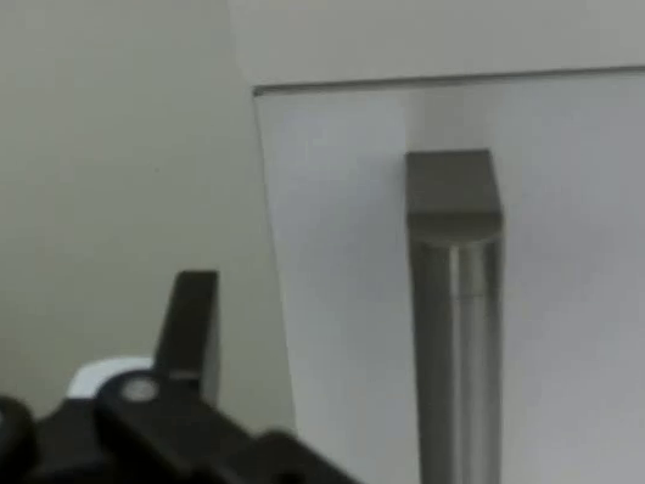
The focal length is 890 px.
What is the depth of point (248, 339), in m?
0.641
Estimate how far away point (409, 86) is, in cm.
16.8
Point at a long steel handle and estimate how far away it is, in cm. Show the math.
Pixel: (449, 178)
Endpoints: (414, 327), (500, 326)
Apparent size = sqrt((500 - 414)^2 + (327 - 326)^2) = 86 px
Physical size: about 1.5 cm
Distance = focal length * physical size / apparent size = 890 * 1.5 / 86 = 15.5 cm
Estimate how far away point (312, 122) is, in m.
0.172
